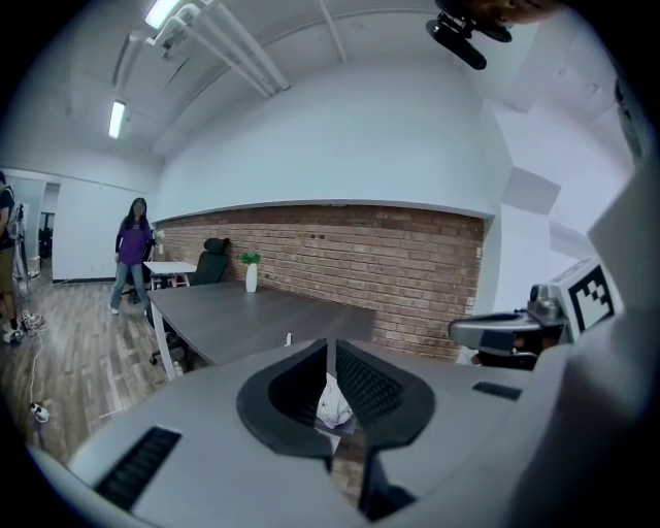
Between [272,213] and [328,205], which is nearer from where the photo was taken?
[328,205]

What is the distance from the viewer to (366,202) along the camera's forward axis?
0.90 m

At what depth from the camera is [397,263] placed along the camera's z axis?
930 mm

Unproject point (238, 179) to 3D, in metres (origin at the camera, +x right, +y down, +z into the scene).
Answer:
(-0.847, -0.774, 1.219)

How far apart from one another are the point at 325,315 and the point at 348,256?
1.376 ft

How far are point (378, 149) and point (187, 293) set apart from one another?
1490 millimetres

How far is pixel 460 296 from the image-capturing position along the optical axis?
31.41 inches

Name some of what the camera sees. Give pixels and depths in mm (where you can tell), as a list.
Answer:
- plant [252, 273]: 1013 mm
- umbrella [334, 404]: 232 mm
- person [131, 255]

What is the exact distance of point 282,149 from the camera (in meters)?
1.06

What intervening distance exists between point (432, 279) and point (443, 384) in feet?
3.29

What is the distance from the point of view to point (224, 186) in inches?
50.88

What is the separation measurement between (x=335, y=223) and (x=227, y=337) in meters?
0.90

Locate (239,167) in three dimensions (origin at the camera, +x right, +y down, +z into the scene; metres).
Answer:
(-0.862, -0.914, 1.223)

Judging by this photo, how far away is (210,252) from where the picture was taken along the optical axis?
135.4 cm

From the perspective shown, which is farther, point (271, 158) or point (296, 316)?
point (271, 158)

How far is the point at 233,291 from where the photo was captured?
975 millimetres

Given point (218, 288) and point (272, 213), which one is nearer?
point (218, 288)

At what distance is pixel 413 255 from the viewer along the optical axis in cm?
89.8
